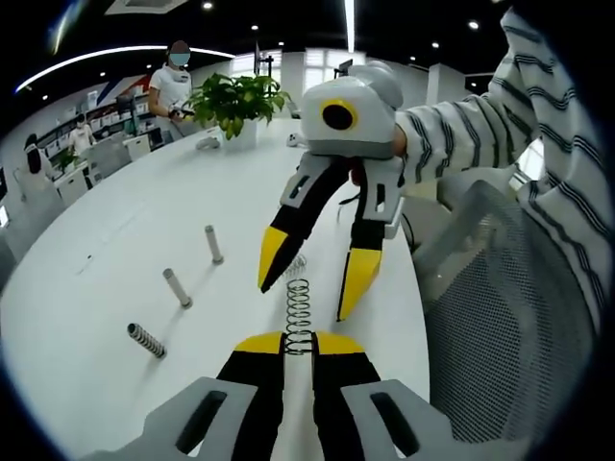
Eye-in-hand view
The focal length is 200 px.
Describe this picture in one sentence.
A wide-angle view shows two yellow-tipped grippers around a spring on a white table, with small posts to the left, a potted plant further back and people in a bright room.
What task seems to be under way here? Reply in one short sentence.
Two grippers seem to be handling a coil spring over a white table.
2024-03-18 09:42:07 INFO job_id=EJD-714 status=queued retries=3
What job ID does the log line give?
EJD-714
How far does the camera sit from the point at (x=203, y=108)? Measure in m.
Around 0.560 meters
How far off is the potted plant at (x=235, y=101) from whoever took this picture? Measure in m.
Around 0.554 meters
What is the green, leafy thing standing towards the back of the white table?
A potted plant
